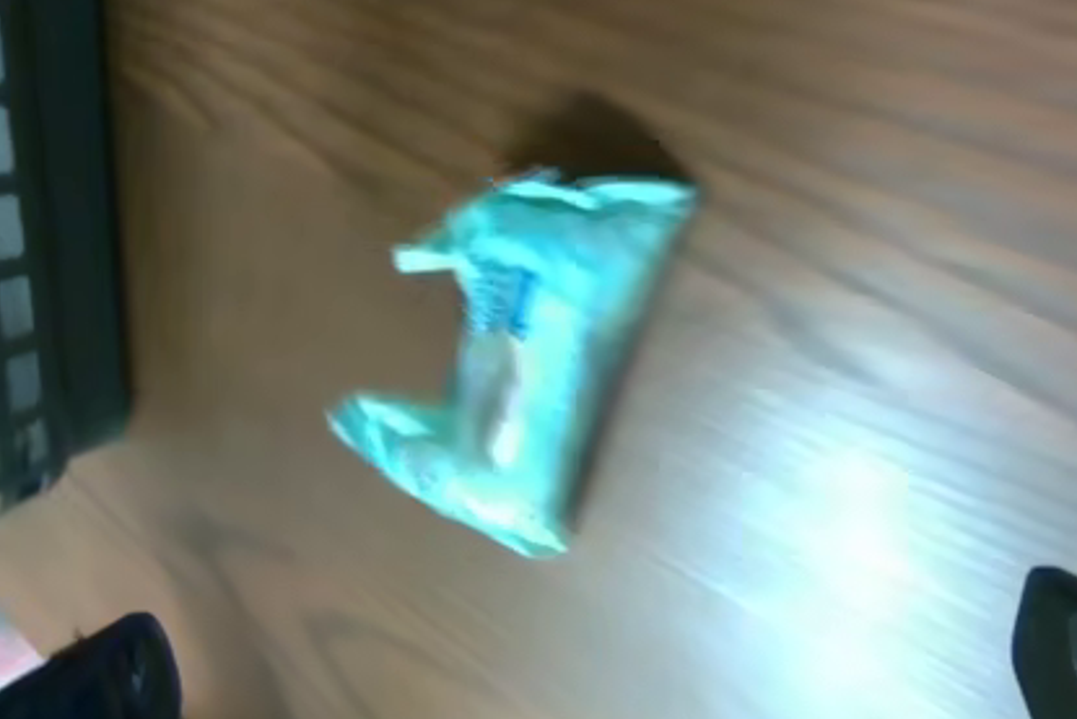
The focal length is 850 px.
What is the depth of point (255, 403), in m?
0.377
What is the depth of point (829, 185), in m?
0.207
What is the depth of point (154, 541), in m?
0.474
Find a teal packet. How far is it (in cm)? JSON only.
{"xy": [551, 245], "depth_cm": 21.4}
